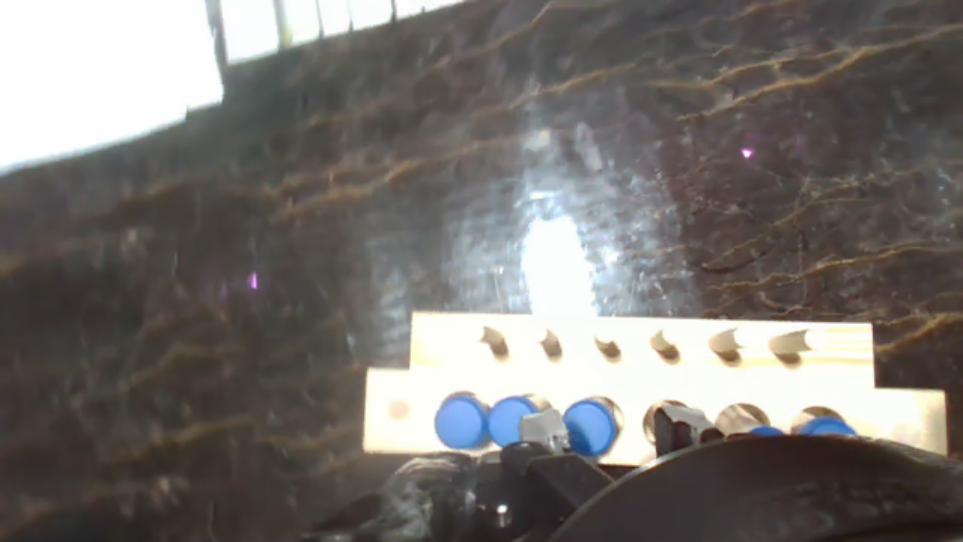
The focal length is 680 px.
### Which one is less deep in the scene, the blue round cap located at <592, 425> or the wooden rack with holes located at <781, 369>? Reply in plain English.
For the blue round cap located at <592, 425> versus the wooden rack with holes located at <781, 369>, closer to the camera is the blue round cap.

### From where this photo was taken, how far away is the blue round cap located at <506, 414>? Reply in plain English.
From where the picture was taken, the blue round cap located at <506, 414> is about 26.5 cm away.

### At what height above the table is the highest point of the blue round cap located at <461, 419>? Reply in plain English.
Measured up from the table, the highest point of the blue round cap located at <461, 419> is at 11.1 cm.

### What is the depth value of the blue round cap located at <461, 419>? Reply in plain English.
Along the camera's viewing axis, the blue round cap located at <461, 419> is 26.7 cm out.

